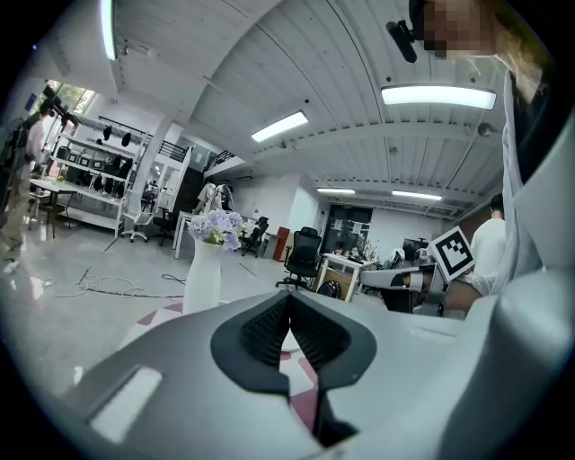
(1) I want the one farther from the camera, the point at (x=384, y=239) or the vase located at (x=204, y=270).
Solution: The point at (x=384, y=239).
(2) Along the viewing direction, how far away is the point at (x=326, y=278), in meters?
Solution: 2.05m.
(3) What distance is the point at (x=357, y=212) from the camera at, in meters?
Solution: 4.93m.
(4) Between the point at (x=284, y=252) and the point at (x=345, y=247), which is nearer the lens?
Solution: The point at (x=345, y=247).
